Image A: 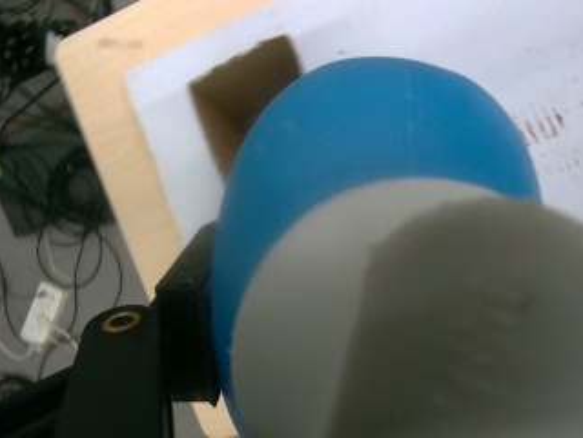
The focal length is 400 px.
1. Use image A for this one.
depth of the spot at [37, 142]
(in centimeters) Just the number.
130.8
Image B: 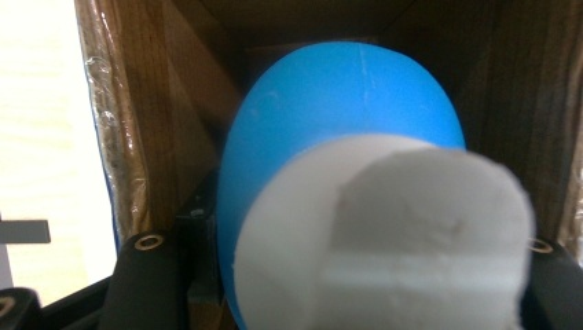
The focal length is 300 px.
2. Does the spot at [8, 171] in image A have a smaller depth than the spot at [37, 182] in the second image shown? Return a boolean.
False
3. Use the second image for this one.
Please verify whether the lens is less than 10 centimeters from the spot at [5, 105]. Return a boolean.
False
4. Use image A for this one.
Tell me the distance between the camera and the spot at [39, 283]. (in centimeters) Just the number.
141.4
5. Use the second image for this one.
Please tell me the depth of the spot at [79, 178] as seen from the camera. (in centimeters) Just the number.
24.8
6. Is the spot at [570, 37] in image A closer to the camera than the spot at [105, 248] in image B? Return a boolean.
False
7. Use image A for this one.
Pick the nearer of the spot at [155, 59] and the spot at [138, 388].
spot at [138, 388]
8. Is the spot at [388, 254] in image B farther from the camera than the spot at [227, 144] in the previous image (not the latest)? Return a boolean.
False
